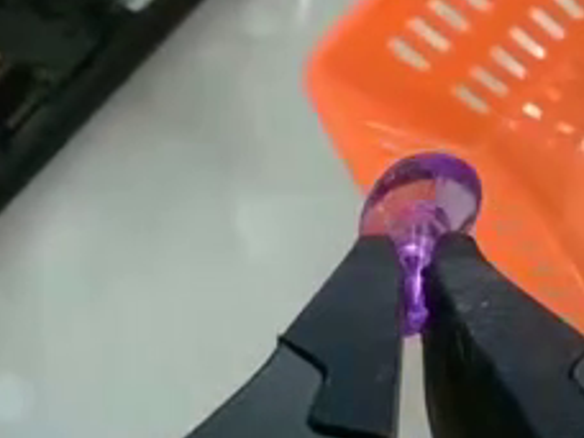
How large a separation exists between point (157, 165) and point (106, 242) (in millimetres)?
40

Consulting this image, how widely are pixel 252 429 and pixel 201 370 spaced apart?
234mm

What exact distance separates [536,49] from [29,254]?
268mm

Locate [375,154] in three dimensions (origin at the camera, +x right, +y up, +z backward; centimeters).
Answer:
(1.9, 1.5, -18.9)

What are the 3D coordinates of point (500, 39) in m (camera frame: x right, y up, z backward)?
(0.053, 0.046, -0.207)

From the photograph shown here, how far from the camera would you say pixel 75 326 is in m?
0.35

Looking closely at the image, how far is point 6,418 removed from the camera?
0.37 meters

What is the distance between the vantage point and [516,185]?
0.711ft

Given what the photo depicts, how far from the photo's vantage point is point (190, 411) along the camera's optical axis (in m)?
0.29

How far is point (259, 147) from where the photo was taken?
0.30m

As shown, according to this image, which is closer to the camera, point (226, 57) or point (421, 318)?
point (421, 318)

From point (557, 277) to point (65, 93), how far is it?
256 mm

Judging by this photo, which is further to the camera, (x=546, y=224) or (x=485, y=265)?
(x=546, y=224)

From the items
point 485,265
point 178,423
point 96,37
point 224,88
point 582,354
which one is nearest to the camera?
point 582,354

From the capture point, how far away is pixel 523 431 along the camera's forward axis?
0.07m

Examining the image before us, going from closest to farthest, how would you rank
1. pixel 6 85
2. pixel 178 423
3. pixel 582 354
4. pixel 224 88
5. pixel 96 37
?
pixel 582 354, pixel 178 423, pixel 224 88, pixel 96 37, pixel 6 85

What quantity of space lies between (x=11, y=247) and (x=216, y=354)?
0.545 feet

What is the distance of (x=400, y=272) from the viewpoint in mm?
95

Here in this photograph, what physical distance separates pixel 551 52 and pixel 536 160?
29mm

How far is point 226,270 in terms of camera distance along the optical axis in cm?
29.7

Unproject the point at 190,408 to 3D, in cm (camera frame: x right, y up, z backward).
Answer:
(-3.3, -6.3, -29.1)

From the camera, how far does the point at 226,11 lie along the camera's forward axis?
34.0 centimetres

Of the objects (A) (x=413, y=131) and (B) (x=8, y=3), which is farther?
(B) (x=8, y=3)
